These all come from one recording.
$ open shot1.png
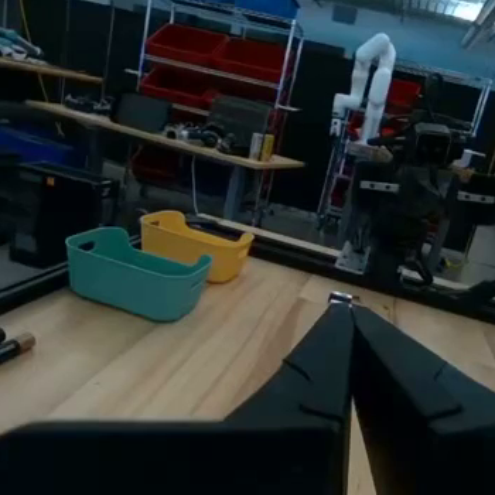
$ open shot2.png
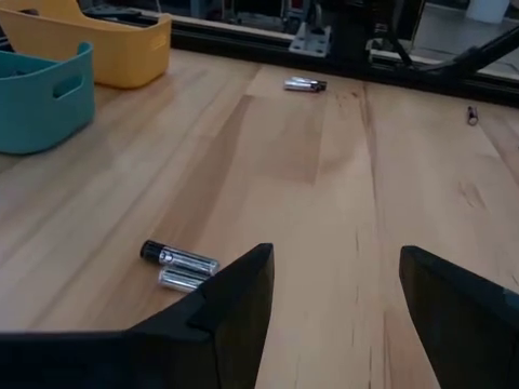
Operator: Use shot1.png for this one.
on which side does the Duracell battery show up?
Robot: left
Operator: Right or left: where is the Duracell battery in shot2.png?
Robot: left
